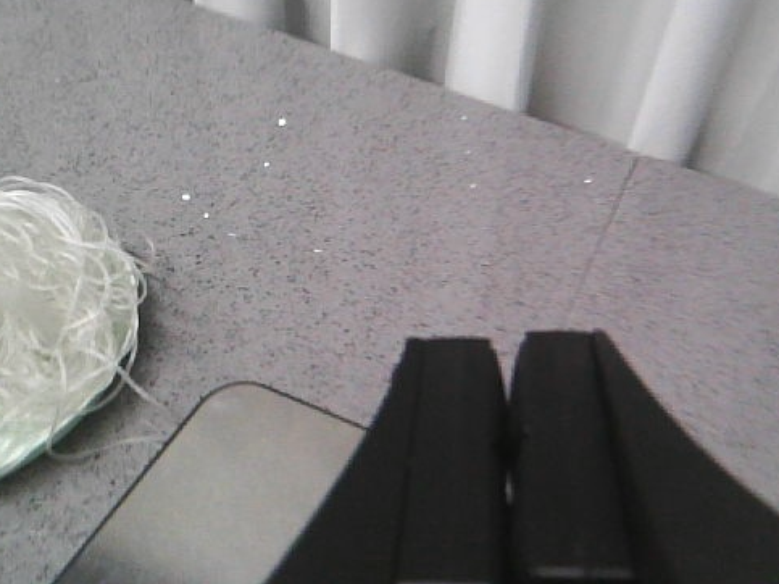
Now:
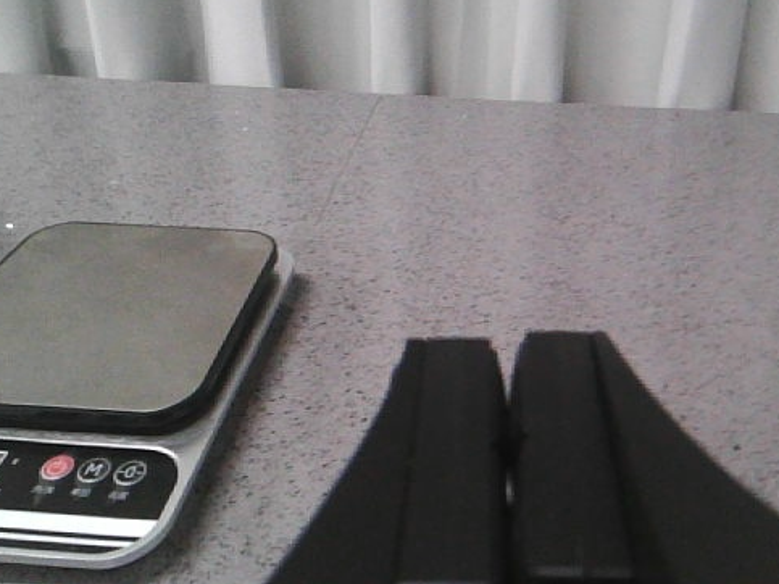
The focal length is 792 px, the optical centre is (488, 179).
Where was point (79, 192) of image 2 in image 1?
[279, 261]
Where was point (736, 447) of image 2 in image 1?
out of view
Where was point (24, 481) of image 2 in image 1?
out of view
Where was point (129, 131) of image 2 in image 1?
[346, 158]
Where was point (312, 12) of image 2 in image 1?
[581, 35]
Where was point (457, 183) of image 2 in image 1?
[717, 368]
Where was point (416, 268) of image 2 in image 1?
hidden
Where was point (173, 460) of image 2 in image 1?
out of view
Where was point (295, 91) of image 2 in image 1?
[538, 125]
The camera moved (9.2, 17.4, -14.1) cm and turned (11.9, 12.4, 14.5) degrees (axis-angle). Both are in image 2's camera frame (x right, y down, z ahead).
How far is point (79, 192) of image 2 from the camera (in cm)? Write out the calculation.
Same point in image 1: (279, 261)
Lens distortion: small
Corrected for the turn = (279, 261) rotated by (-11.9, -12.4, -14.5) degrees = (120, 529)
Parallax in y = 529 - 192 = 337 px
Pixels from centre = 529 - 179 = 350 px
Depth = (focal length * move down - pixels from centre * move ahead) / parallax = (792 * 17.4 - 350 * (-14.1)) / 337 = (13780.8 - (-4935)) / 337 = 18715.8 / 337 = 55.5 cm
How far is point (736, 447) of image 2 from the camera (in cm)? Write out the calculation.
Same point in image 1: out of view, so can't triangulate
Depth by eye ≈ 36.5 cm
